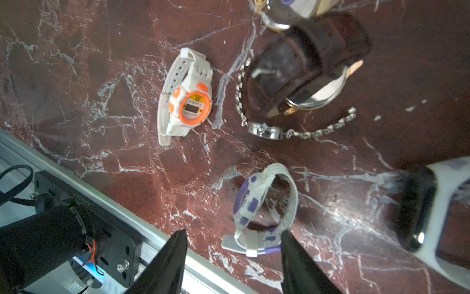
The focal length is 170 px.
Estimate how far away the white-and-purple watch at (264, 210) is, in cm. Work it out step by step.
Actual size ≈ 6.8 cm
Edges: (249, 256), (280, 164)
Size in the image = √((280 − 249)² + (256 − 164)²) = 97 px
Distance = focal length × actual size ÷ size in the image = 170 × 6.8 ÷ 97 = 11.9 cm
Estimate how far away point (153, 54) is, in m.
0.15
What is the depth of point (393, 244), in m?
0.11
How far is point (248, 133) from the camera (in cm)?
13.0
